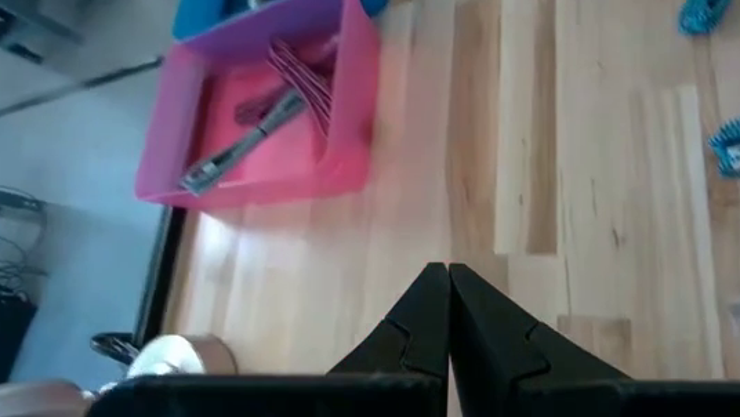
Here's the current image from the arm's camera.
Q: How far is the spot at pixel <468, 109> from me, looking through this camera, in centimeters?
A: The camera is 36.6 cm from the spot at pixel <468, 109>.
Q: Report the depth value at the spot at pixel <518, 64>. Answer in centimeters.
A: Roughly 35.3 cm from the viewpoint.
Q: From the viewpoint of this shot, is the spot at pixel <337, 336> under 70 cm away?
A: yes
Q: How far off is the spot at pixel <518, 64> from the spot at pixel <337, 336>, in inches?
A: Close to 10.5 in.
